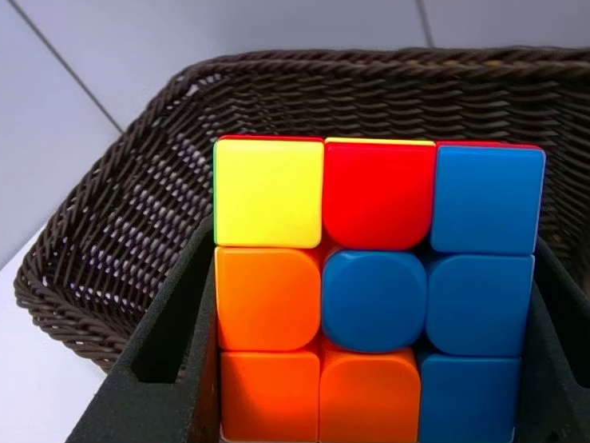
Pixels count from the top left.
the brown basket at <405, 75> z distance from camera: 0.260 m.
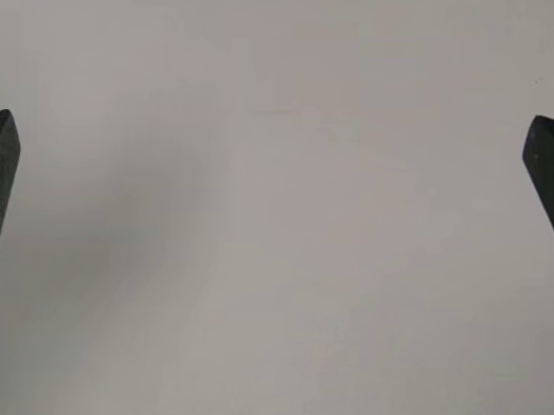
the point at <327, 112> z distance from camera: 0.328 m.
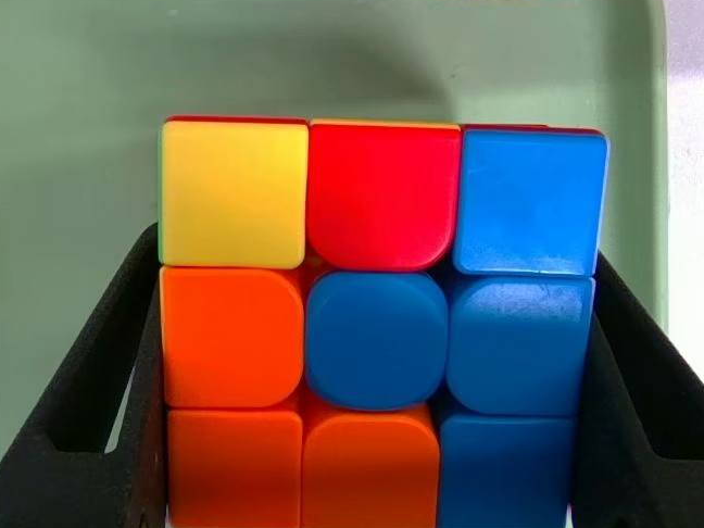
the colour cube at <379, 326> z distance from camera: 0.098 m.
